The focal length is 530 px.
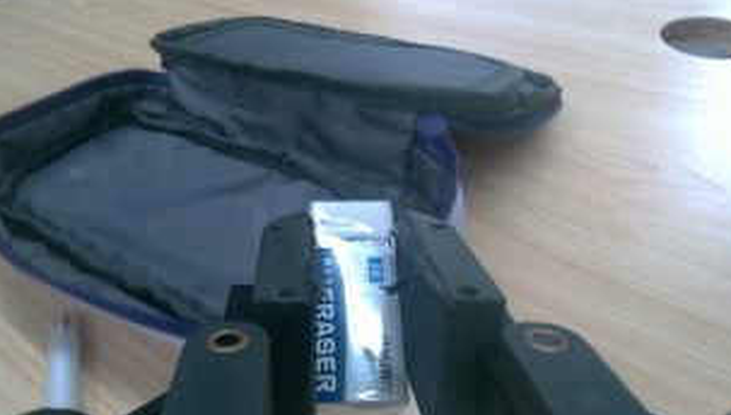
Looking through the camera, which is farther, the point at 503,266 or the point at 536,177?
the point at 536,177

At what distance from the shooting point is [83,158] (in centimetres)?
26.4

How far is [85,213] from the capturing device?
0.232m

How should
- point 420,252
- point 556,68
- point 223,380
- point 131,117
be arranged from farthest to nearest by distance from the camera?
point 556,68, point 131,117, point 420,252, point 223,380

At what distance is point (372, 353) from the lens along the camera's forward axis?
97mm

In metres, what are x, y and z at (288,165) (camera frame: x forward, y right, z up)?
(0.253, -0.038, 0.020)

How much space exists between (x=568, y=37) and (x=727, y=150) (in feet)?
0.398

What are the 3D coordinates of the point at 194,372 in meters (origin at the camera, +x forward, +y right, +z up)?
(0.062, -0.021, -0.020)

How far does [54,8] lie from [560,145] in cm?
42.9

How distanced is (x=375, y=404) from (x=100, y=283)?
0.495 ft

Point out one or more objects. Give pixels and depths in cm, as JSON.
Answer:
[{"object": "eraser", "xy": [355, 305], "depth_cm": 10.3}, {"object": "open pencil case", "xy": [162, 196], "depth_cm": 24.4}, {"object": "hinged lid", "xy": [355, 56], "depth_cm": 28.2}]

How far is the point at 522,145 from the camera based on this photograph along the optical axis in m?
0.269

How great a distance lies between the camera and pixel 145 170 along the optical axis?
0.848 feet

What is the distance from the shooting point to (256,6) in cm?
40.7

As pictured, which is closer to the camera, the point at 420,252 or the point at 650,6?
the point at 420,252

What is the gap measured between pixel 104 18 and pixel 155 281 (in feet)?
1.005

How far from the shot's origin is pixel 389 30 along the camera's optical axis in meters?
0.363

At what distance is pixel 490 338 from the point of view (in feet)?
0.251
